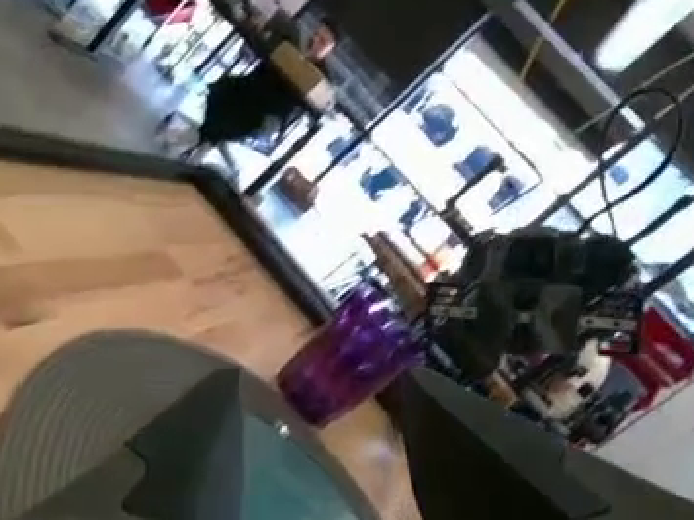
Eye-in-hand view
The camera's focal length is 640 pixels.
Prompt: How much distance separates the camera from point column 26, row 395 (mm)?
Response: 290 mm

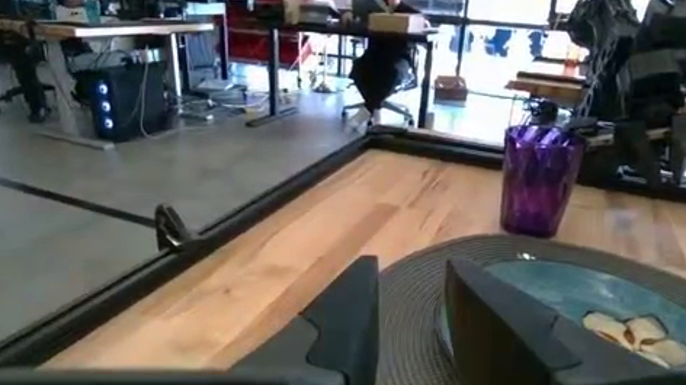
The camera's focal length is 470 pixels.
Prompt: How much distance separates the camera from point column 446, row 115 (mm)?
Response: 3738 mm

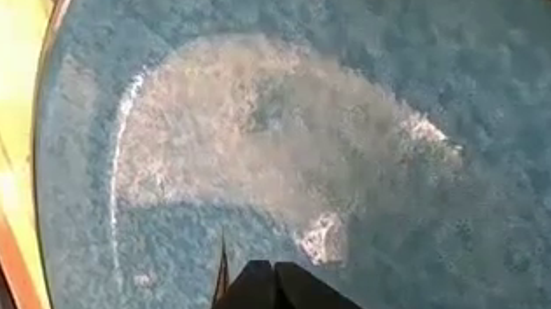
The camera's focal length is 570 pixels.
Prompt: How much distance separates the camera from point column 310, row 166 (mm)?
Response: 121 mm

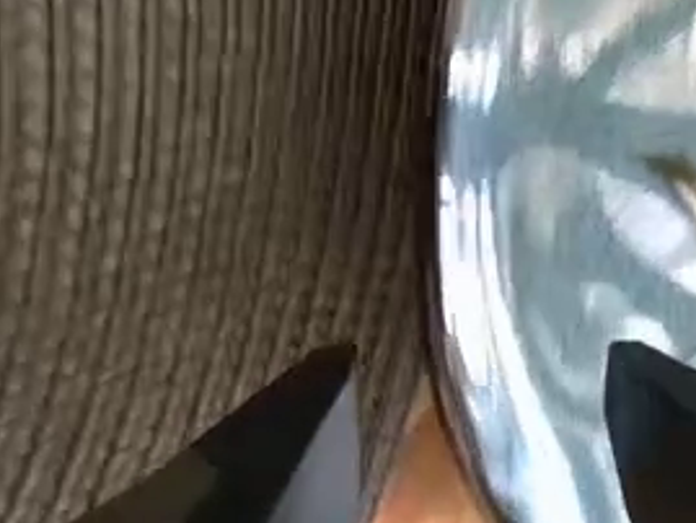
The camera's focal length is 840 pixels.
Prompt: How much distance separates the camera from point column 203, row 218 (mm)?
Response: 107 mm

